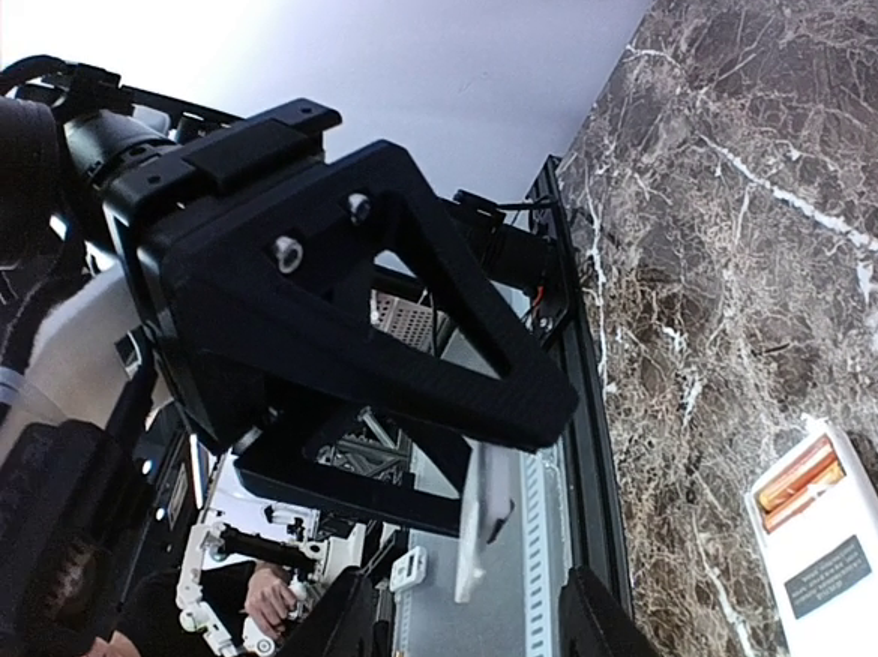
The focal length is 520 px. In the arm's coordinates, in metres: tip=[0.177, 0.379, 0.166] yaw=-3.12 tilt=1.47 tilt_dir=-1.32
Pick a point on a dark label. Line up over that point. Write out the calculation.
Dark label: pixel (832, 575)
Spot straight below the gripper: (842, 601)
Error right in the picture ≈ -0.001 m
Error up in the picture ≈ 0.011 m
Picture right, in the arm's axes = (cos(yaw), sin(yaw)) = (cos(-3.12), sin(-3.12)) = (-1.000, -0.022)
Picture up, in the arm's axes = (-sin(yaw), cos(yaw)) = (0.022, -1.000)
Move = error right × picture right + error up × picture up = -0.001 × (-1.000, -0.022) + 0.011 × (0.022, -1.000) = (0.001, -0.011) m
New position = tip + move = (0.177, 0.379) + (0.001, -0.011) = (0.178, 0.368) m
Distance to move = √(0.001² + (-0.011)²) = 0.011 m
Lined up to begin with (within 0.02 m)? 0.011 < 0.02, so yes
